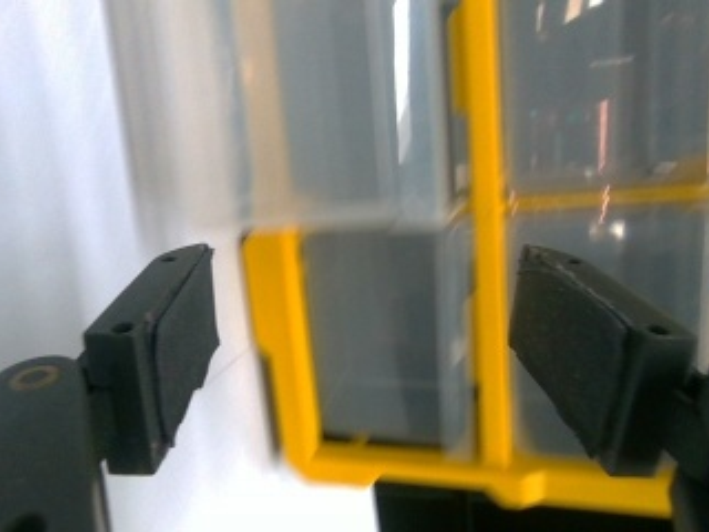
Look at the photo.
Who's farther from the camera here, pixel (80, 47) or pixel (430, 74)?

Pixel (430, 74) is the farther one.

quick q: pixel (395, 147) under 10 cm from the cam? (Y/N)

N

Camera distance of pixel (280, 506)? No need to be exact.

That's 27 cm.

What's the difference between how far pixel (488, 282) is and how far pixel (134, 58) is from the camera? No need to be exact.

Depth difference is 5 cm.

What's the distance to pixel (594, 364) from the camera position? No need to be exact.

8 cm, roughly.

